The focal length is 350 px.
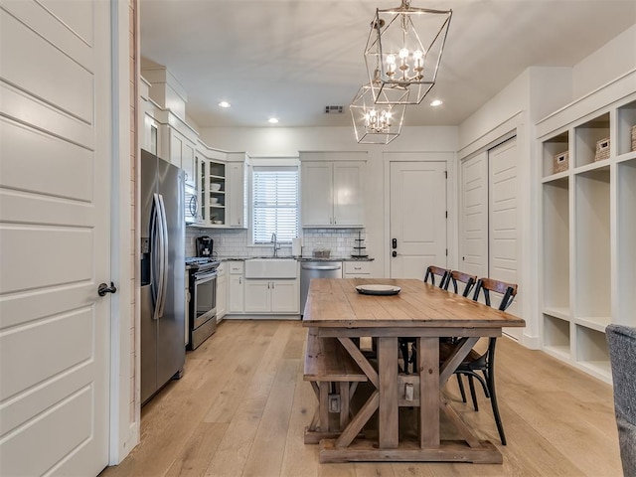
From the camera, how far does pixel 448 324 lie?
167cm

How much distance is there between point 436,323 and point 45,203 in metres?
1.74

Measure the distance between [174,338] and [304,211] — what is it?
2.97m

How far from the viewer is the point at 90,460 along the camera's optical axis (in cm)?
165

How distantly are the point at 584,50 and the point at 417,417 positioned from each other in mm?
3640

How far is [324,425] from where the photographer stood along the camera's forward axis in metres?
1.99

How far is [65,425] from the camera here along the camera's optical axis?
1480mm

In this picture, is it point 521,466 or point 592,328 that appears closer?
point 521,466

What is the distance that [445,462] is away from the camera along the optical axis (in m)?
1.81

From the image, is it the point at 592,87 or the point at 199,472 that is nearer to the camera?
the point at 199,472

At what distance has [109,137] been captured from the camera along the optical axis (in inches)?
70.1

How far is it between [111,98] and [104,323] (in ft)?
3.71

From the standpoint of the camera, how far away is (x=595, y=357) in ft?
10.5

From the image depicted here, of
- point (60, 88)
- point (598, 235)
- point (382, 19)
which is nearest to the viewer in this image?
point (60, 88)

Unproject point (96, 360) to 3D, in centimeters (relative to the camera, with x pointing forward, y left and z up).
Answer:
(169, 105, -58)

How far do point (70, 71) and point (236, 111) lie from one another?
3463mm

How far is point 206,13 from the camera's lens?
108 inches

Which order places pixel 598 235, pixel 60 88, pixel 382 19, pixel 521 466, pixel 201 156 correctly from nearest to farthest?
pixel 60 88 < pixel 521 466 < pixel 382 19 < pixel 598 235 < pixel 201 156

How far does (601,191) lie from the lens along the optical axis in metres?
3.25

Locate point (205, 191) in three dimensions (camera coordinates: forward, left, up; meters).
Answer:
(4.89, 1.56, 0.65)

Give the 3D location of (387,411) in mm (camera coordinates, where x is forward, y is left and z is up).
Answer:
(1830, -357, -896)

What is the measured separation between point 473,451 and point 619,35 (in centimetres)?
360

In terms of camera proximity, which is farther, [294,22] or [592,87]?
[592,87]
